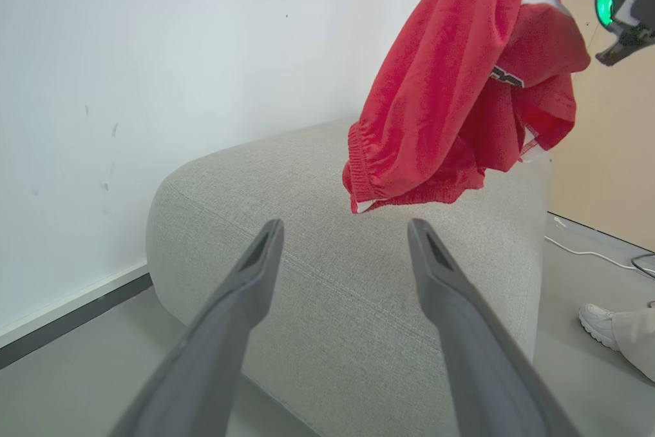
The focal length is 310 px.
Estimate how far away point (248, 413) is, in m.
0.494
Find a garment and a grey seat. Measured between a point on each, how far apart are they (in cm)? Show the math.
Garment: at (469, 104), depth ≈ 20.0 cm
Grey seat: at (344, 357), depth ≈ 33.0 cm
Gap in the image plane ≈ 23.8 cm
Depth gap = 33.0 - 20.0 = 13.0 cm
Distance = √(gap in the image plane² + depth gap²) = √(23.8² + 13.0²) = 27.1 cm
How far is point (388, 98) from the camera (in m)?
0.244
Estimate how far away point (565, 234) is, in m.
1.288
